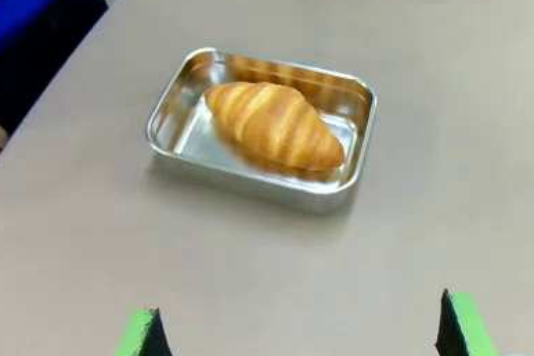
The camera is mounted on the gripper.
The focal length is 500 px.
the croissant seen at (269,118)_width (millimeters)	67
